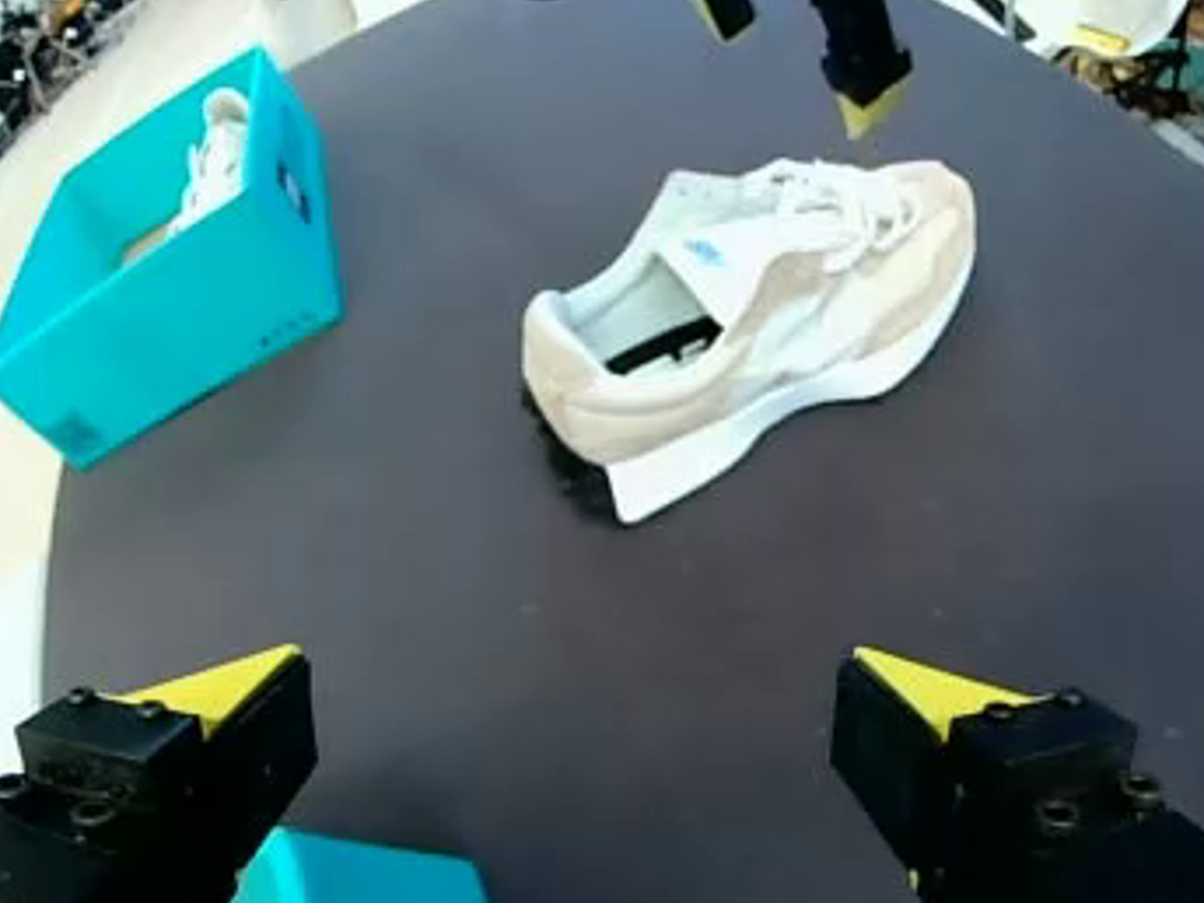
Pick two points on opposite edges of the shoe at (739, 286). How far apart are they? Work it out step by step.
Real size ≈ 14.0 cm
Edges: (680, 173), (805, 412)
Size in the image = √((805 - 680)² + (412 - 173)²) = 270 px
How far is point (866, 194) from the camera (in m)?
0.366
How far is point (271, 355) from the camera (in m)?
0.566
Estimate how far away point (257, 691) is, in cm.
8.5
